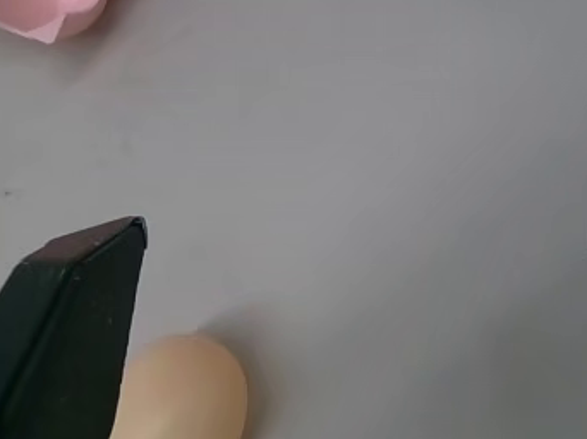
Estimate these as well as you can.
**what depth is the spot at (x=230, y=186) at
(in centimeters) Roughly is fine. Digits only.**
22

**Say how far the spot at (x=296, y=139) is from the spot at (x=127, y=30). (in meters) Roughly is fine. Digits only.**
0.08

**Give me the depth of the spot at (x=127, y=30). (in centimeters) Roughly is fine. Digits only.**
25

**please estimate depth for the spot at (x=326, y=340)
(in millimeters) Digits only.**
198

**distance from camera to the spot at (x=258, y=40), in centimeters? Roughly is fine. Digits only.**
23

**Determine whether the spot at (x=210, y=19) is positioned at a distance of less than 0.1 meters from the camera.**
No

